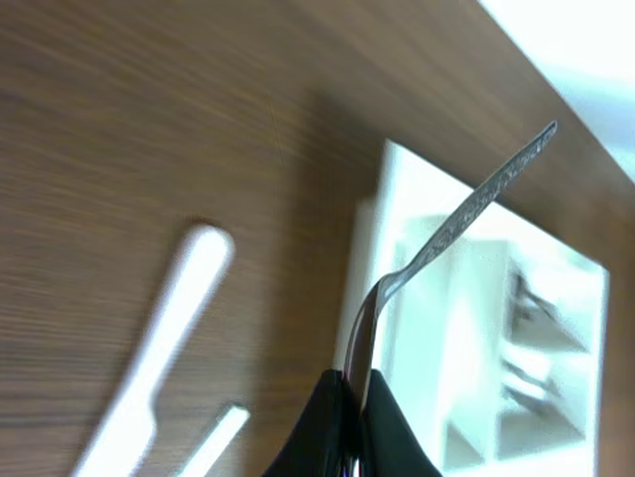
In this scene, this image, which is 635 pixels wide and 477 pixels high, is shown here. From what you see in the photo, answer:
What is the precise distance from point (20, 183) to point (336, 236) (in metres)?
0.18

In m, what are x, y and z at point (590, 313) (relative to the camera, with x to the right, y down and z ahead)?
(0.352, 0.096, 0.521)

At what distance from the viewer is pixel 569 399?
1.699ft

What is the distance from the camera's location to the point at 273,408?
0.889 feet

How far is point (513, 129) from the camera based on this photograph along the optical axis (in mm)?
466

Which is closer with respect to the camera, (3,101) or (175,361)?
(3,101)

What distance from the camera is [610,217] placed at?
2.172ft

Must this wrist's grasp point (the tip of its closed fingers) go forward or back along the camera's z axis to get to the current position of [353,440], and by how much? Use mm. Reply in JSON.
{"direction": "back", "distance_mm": 19}

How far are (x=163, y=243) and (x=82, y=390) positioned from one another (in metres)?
0.08

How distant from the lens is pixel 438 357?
1.068 feet

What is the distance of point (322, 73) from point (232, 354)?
195 millimetres

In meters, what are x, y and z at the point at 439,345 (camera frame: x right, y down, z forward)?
(0.096, 0.083, 0.327)

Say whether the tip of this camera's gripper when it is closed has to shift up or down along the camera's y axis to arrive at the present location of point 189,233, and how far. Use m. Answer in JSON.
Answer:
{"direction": "up", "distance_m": 0.036}

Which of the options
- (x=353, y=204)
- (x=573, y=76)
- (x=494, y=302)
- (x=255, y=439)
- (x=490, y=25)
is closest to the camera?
(x=255, y=439)

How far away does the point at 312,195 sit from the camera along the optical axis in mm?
293

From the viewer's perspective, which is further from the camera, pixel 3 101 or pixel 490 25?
pixel 490 25

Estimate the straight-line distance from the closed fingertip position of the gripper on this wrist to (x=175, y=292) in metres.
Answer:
0.16

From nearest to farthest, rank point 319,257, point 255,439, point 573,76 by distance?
point 255,439 → point 319,257 → point 573,76

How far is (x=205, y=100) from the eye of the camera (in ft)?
0.81

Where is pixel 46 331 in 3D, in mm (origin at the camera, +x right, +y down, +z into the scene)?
(-120, 42, 201)

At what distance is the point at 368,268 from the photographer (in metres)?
0.32

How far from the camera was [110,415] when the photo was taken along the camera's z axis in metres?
0.21

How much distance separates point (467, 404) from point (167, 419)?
0.848 feet

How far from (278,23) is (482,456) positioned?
0.37 m

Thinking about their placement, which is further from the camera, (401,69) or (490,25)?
(490,25)

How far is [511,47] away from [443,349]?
35.5 centimetres

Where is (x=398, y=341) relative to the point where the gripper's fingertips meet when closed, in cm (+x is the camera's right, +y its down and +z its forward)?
(5.8, 4.8, 24.6)
